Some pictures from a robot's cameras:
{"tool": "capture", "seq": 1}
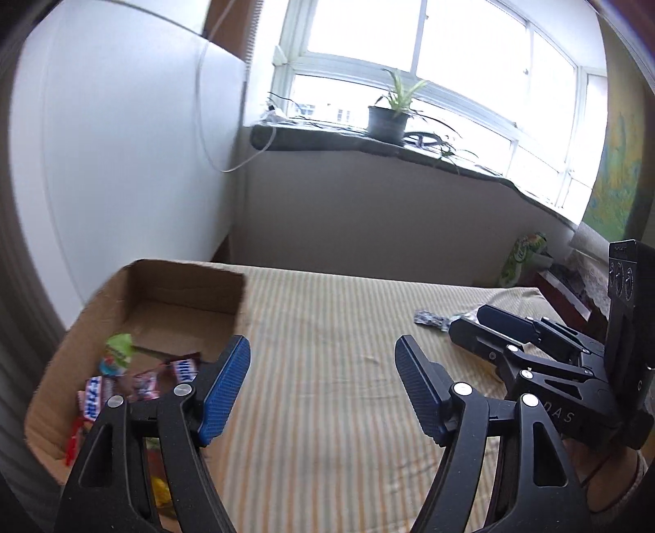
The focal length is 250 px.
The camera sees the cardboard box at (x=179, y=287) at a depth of 27 cm.
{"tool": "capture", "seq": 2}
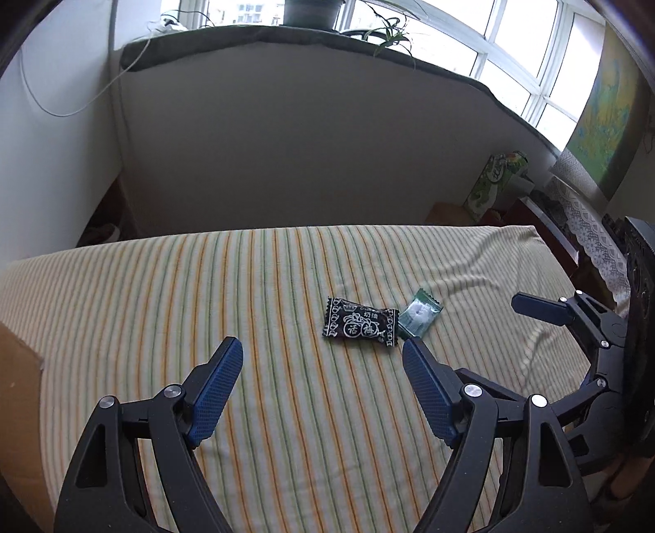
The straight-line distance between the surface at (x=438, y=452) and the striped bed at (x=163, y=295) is 20 cm.
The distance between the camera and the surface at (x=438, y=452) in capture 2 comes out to 11 cm.
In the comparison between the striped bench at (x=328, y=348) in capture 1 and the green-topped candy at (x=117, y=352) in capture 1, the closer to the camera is the green-topped candy.
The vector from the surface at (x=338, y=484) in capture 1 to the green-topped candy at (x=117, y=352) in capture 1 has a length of 24 cm.
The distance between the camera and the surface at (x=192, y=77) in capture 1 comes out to 29 cm.
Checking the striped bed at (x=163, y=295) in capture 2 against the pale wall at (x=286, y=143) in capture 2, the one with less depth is the striped bed.
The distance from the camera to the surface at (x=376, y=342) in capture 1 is 29 cm.
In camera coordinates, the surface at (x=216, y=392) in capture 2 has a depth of 8 cm.
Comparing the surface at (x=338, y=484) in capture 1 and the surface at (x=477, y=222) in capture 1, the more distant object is the surface at (x=477, y=222) in capture 1.
